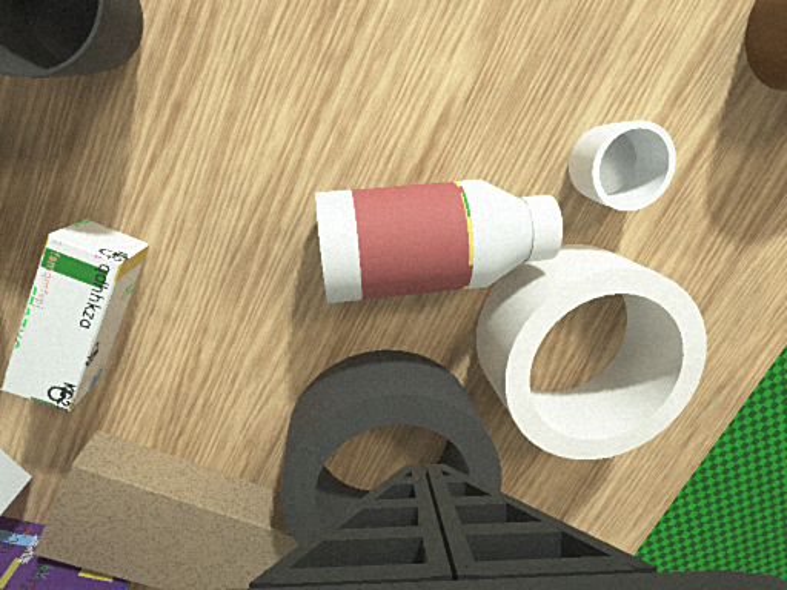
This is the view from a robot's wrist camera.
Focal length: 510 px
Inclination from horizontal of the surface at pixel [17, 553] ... 90 deg
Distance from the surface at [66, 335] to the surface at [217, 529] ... 123 mm
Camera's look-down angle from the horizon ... 70 deg
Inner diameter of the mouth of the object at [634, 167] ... 34 mm
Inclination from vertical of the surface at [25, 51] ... 8 deg
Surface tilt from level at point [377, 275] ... 20 deg
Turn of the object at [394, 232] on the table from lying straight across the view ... 4 deg
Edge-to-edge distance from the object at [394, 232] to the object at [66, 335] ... 81 mm
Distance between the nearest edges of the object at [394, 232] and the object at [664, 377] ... 5 mm
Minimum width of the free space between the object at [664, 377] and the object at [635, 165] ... 23 mm
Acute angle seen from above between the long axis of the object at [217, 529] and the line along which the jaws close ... 30 deg
